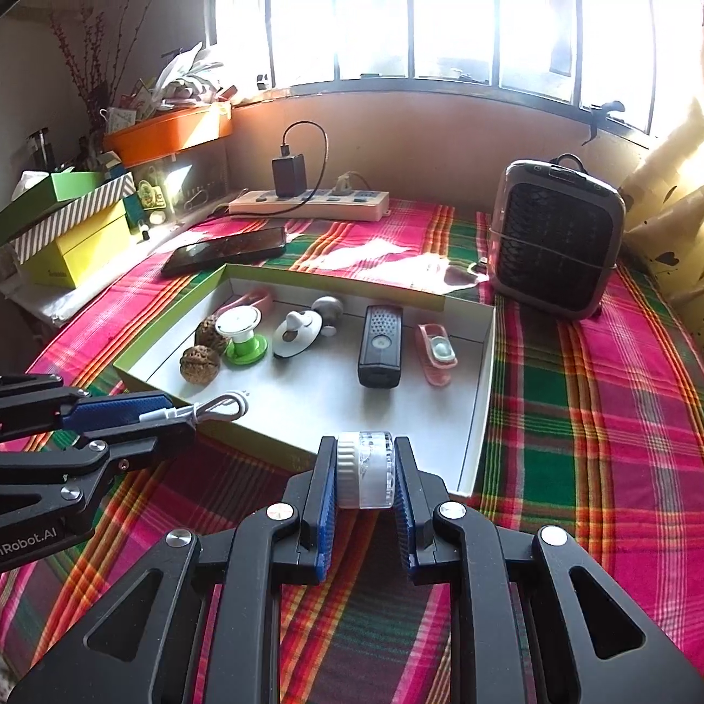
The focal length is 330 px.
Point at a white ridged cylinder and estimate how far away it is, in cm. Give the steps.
Pixel: (365, 469)
Edges: (366, 431), (366, 509)
Size in pixels = 509 - 431 = 78 px
Actual size ≈ 2.5 cm
Distance from the camera = focal length * actual size / size in pixels = 330 * 2.5 / 78 = 10.6 cm
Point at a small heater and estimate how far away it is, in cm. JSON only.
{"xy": [556, 239], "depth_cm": 22.5}
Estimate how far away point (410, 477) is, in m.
0.09
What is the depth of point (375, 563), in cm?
14.0
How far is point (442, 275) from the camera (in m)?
0.32
